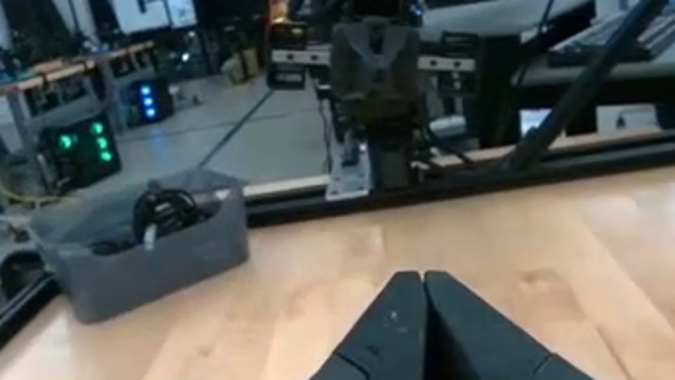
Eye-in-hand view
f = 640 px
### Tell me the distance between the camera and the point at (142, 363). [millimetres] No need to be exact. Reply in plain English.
Around 500 mm.

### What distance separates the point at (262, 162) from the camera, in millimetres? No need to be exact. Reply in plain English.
4278 mm from the camera.

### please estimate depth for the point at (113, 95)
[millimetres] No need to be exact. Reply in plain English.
Maybe 5426 mm.

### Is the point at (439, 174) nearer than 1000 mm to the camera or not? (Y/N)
Y

